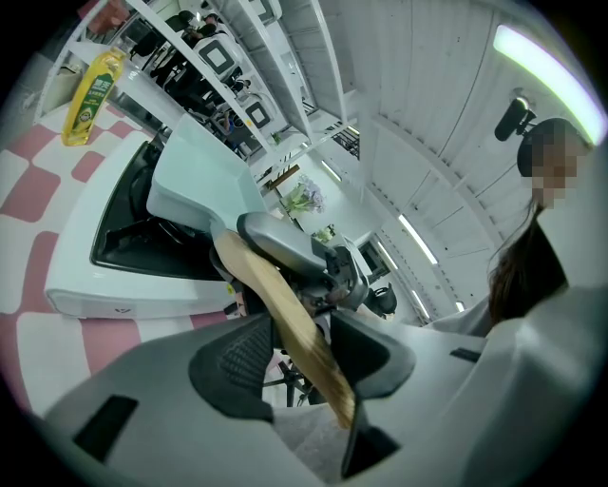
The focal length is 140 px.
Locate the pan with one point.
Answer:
[204, 176]

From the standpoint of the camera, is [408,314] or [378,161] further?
[408,314]

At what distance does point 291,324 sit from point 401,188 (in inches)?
137.20

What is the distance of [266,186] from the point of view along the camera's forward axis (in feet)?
14.65

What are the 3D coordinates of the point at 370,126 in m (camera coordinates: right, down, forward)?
(1.181, -2.075, 1.981)

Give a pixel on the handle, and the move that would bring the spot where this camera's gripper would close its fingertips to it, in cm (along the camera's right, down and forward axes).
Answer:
(284,314), offset (-2.0, -0.8, -2.5)

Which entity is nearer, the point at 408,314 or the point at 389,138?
the point at 389,138

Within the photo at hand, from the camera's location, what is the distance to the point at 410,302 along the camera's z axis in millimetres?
4785

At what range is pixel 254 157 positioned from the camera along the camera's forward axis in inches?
62.57

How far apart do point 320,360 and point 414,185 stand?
124.43 inches

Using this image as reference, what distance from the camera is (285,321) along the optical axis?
0.08 metres

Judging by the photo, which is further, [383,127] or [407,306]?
[407,306]

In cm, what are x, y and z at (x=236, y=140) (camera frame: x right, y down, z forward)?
(-80.1, -123.2, 140.6)

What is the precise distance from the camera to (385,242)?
15.804 ft

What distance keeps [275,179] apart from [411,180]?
12.571 ft

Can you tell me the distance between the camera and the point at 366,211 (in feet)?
15.11

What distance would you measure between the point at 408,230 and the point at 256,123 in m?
3.06

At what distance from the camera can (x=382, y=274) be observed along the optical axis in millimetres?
5107

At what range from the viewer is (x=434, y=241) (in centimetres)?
244.7
